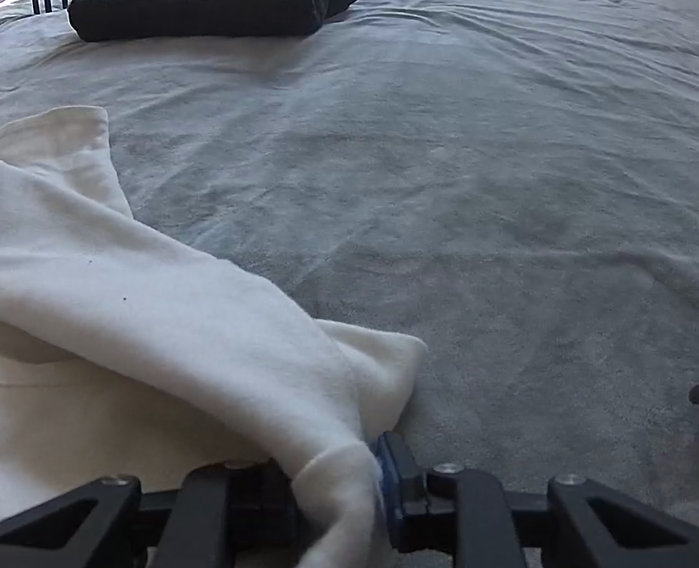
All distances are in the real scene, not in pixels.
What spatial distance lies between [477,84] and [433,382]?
0.949ft

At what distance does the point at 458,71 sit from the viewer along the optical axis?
42.1cm

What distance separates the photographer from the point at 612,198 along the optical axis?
28.8cm

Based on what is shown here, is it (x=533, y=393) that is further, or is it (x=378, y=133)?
(x=378, y=133)

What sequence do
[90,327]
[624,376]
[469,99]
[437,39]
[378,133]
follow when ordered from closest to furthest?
[90,327] < [624,376] < [378,133] < [469,99] < [437,39]

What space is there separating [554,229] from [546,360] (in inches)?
3.43

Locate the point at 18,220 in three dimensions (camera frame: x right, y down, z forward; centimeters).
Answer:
(-11.9, -2.4, 17.7)

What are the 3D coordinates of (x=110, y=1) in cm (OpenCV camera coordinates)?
(-24.2, -29.3, 48.4)

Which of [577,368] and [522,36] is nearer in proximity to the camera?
[577,368]

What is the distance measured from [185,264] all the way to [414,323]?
9.0 cm

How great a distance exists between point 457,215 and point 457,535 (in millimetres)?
211

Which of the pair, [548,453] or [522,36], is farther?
[522,36]

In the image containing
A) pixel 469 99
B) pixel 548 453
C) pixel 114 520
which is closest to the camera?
pixel 114 520

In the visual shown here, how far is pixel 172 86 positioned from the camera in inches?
15.41

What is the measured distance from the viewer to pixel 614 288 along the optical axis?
0.232m

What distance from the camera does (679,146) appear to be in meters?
0.351

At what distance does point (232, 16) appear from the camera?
474 millimetres

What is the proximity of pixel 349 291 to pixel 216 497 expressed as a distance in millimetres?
151

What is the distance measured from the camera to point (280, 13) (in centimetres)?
46.9

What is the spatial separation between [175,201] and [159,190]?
0.015 meters

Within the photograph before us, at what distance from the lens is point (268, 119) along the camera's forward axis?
1.148 feet

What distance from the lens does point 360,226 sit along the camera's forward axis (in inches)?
10.39

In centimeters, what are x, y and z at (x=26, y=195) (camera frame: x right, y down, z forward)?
(-12.2, -3.5, 18.5)
